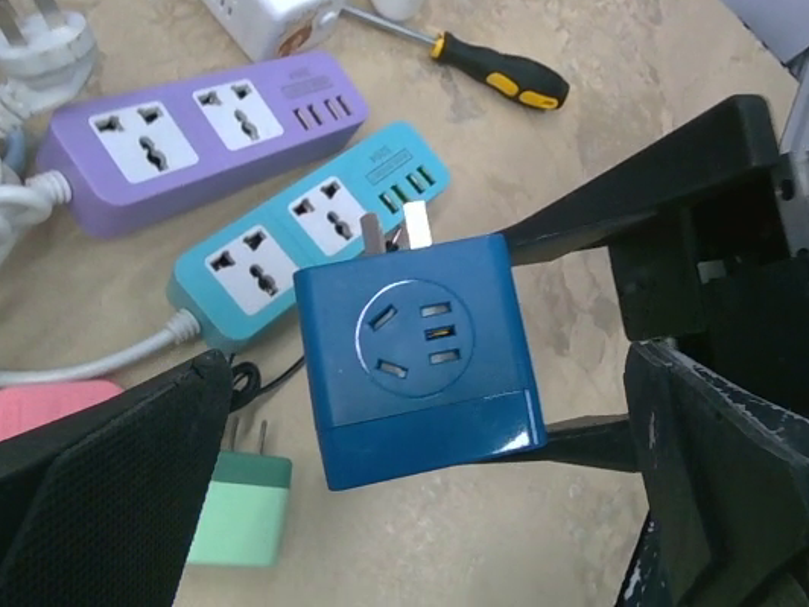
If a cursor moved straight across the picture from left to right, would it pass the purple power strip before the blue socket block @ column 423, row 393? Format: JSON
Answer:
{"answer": "yes"}
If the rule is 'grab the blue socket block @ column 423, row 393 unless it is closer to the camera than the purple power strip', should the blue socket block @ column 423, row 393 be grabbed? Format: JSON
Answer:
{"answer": "no"}
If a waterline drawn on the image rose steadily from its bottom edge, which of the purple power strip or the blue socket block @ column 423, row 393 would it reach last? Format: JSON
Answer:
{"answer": "the purple power strip"}
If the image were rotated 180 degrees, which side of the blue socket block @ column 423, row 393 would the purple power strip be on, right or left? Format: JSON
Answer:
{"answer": "right"}
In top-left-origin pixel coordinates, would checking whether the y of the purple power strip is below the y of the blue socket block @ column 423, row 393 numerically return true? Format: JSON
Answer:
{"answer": "yes"}
